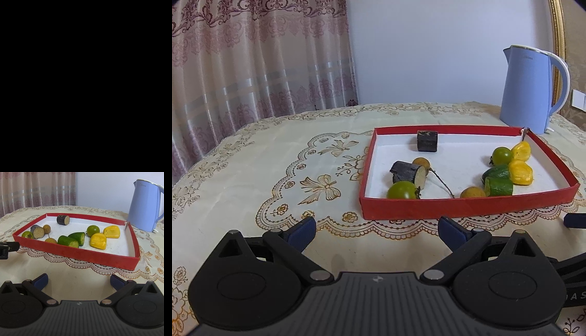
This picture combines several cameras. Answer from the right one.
Give the depth of the cream embroidered tablecloth at pixel (288, 168) relative to the camera.
Answer:
approximately 31.6 cm
Estimate the camera's range to pixel (480, 224).
Answer:
approximately 18.6 cm
What's the camera's distance to the shallow red tray at pixel (457, 205)?
Answer:
approximately 18.5 cm
Guess how far the blue electric kettle at pixel (530, 89) is from the lens.
Answer:
approximately 33.7 cm
i need the depth for pixel (392, 231)
Answer:
approximately 19.3 cm
Camera distance of pixel (368, 84)?
Answer:
approximately 123.6 cm
